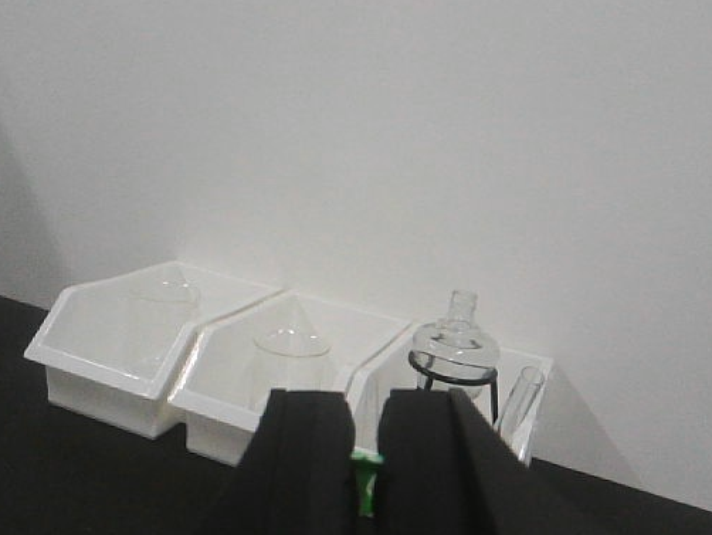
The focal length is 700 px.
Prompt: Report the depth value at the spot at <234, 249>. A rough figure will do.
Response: Looks like 86 centimeters.

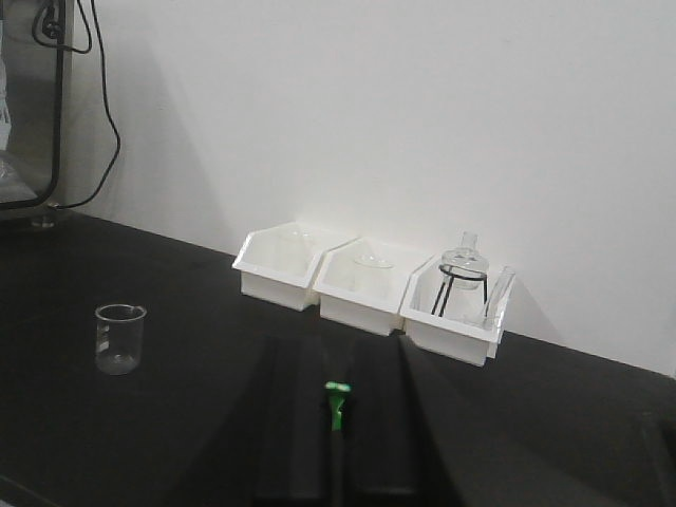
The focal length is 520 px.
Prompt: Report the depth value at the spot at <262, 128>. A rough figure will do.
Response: Looks like 114 centimeters.

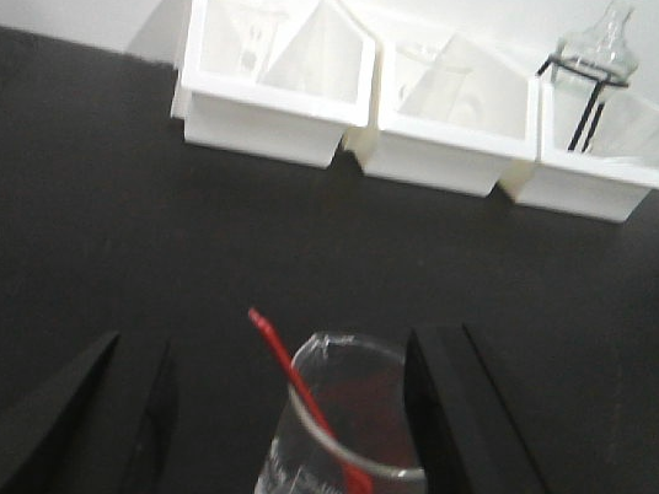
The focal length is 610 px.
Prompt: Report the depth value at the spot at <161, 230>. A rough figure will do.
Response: Looks like 38 centimeters.

